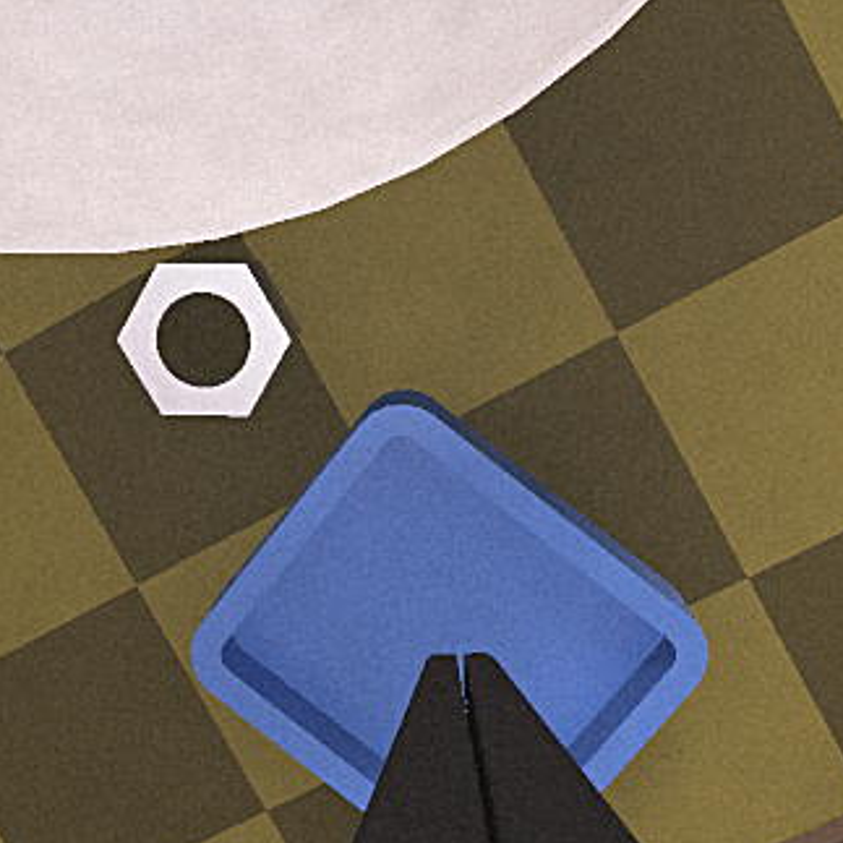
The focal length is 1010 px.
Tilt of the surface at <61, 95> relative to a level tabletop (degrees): 62
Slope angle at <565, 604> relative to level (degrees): 0
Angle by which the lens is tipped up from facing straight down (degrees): 12
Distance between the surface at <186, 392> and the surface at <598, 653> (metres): 0.09
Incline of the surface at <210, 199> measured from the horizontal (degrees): 71
